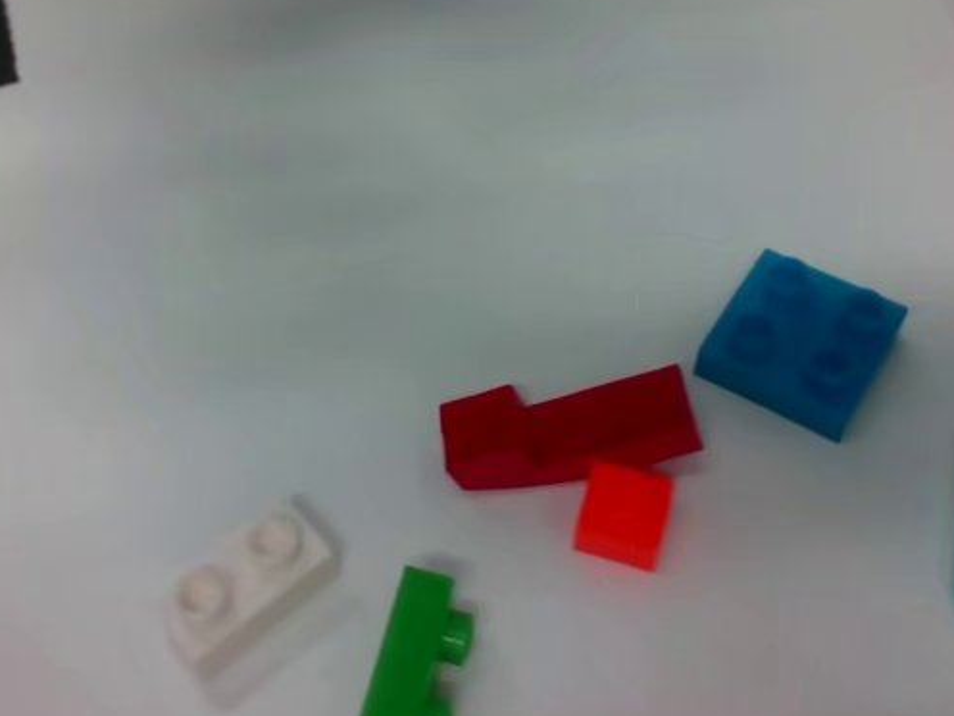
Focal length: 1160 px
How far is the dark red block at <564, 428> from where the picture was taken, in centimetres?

~22.6 cm

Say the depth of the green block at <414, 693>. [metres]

~0.192 m

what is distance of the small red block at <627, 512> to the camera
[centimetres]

~21.6 cm

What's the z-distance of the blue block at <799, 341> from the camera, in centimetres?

~23.4 cm

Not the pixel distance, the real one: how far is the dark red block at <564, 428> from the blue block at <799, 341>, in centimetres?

~5.1 cm

